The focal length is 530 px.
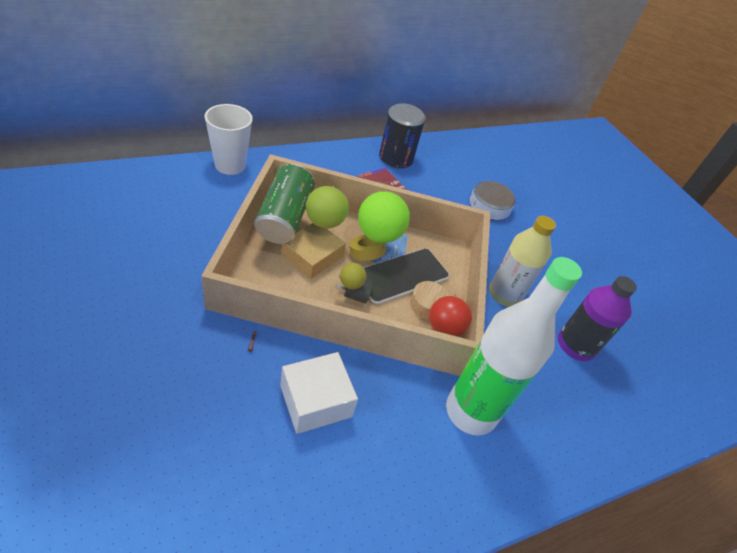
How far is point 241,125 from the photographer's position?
3.203ft

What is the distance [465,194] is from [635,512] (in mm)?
1248

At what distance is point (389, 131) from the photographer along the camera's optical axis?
3.406 feet

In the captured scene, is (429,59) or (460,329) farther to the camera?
(429,59)

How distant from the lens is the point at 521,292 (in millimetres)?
863

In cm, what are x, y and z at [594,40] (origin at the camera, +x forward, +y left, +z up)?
(126.2, -54.0, 56.4)

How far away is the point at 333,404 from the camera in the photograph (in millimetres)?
660

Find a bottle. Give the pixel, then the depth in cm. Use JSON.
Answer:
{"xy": [597, 319], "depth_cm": 77.1}

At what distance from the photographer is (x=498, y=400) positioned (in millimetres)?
649

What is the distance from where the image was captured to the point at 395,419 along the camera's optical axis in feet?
2.353

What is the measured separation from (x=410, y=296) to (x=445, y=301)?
10.0 cm

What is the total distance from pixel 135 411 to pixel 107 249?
291 millimetres

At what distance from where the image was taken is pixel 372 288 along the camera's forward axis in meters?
0.849

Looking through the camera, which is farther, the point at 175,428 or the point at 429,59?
the point at 429,59

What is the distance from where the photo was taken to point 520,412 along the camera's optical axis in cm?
75.8

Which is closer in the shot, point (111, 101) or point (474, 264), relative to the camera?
point (474, 264)

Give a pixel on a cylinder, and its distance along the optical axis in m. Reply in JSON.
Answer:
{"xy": [426, 297], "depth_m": 0.832}

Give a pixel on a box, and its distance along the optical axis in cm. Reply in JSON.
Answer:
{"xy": [318, 392], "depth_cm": 66.8}

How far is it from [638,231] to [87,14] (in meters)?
1.080

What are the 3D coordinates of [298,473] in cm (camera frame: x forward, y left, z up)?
(64.8, 8.5, -24.1)
